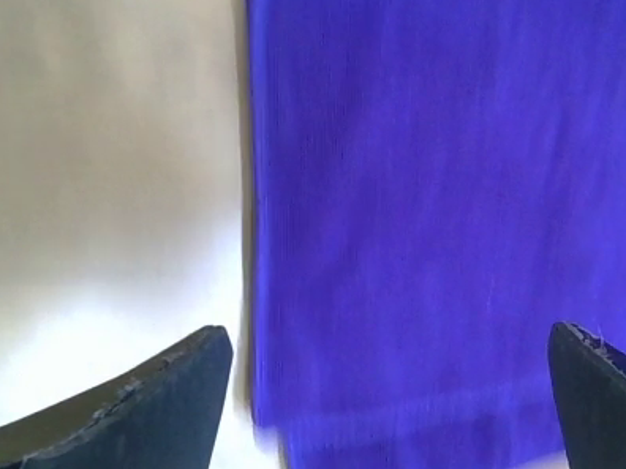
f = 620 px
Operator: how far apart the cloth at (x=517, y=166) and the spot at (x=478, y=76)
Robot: 4.5 cm
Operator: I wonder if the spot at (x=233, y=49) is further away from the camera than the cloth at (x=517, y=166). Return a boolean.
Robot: False
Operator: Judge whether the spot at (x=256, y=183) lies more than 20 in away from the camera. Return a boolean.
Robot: False
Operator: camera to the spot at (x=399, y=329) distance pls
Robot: 25.9 cm
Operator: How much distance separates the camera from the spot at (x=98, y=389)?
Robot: 10.6 cm
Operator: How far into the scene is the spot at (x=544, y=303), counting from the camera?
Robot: 28.8 cm
